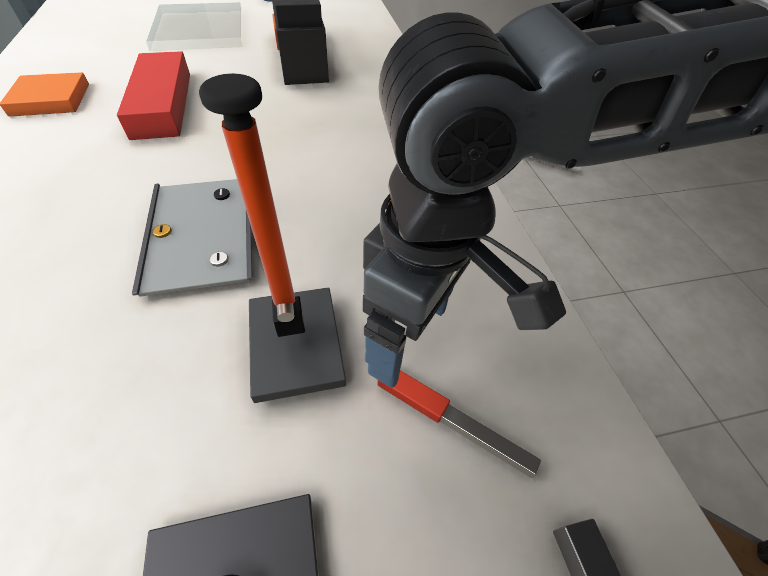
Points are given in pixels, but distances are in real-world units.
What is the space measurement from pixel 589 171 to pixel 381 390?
94.89 inches

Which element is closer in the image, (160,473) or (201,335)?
(160,473)

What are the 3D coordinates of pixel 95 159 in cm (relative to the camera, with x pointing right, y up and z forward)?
(-50.5, 22.5, 70.2)

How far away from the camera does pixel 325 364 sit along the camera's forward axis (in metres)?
0.440

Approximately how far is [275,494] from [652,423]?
4.966 feet

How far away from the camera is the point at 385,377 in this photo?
1.152ft

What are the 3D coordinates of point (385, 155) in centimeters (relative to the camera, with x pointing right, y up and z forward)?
(0.3, 24.6, 74.5)

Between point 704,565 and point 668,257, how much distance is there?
1969 millimetres

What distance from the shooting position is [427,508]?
38.3 cm

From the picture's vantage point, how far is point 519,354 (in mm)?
492

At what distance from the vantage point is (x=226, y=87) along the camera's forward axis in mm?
237

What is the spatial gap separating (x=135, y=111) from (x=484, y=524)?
828mm

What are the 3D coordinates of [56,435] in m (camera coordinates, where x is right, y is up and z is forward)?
(-0.336, -0.151, 0.412)

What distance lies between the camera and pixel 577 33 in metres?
0.178

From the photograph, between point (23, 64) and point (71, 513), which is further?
point (23, 64)

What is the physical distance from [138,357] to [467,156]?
455 millimetres

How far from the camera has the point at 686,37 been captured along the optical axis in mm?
170

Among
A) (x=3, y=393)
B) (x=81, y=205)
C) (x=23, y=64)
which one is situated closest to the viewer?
(x=3, y=393)

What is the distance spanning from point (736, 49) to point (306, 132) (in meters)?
0.709

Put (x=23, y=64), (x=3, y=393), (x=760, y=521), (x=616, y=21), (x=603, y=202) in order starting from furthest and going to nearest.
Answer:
(x=603, y=202) → (x=760, y=521) → (x=23, y=64) → (x=3, y=393) → (x=616, y=21)

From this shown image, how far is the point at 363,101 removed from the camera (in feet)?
2.846

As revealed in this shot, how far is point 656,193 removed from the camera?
226.6 centimetres

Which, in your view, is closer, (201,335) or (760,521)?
(201,335)
